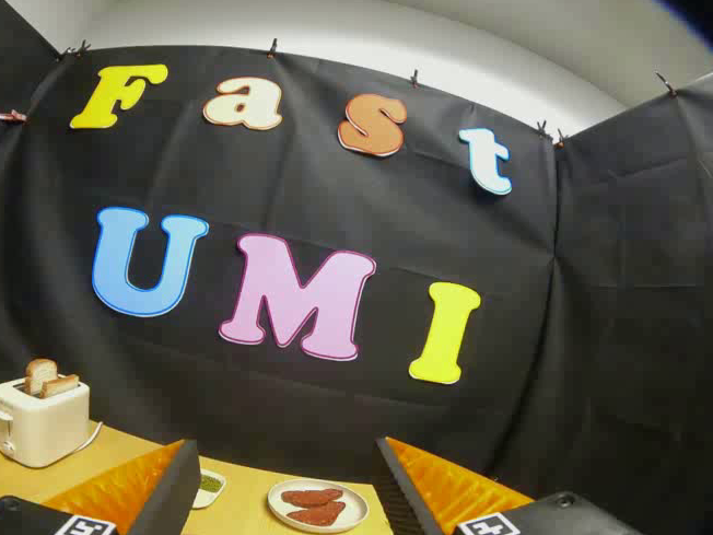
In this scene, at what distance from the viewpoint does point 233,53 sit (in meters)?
0.941

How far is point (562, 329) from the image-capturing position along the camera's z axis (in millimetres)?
952

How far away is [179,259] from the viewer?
79.3 cm

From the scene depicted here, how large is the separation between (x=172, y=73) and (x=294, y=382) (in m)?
1.131

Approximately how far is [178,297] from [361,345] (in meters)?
0.462

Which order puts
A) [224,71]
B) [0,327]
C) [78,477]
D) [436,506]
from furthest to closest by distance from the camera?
[224,71] → [0,327] → [78,477] → [436,506]

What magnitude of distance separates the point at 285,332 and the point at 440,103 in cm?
95.6

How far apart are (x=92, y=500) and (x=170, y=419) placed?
0.821 m

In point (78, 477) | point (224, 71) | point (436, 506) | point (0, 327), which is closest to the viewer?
point (436, 506)

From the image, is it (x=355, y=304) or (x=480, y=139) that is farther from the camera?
(x=480, y=139)

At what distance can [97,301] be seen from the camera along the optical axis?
72.8 cm

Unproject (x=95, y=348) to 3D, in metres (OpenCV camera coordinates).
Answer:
(-0.645, 0.224, 0.702)

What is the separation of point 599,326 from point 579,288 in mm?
154

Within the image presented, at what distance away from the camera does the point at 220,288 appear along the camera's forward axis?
80.1 centimetres

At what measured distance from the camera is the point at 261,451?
74.5 centimetres

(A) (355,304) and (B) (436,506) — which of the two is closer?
(B) (436,506)

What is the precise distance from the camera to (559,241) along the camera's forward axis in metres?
1.064

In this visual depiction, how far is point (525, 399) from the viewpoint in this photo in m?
0.925

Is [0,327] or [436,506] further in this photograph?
[0,327]

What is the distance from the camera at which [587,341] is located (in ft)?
2.863

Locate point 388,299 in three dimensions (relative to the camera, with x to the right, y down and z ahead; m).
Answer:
(0.081, 0.088, 0.884)

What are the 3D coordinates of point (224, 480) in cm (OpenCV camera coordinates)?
(-23.6, 46.9, 53.7)

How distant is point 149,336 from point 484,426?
94.3 cm
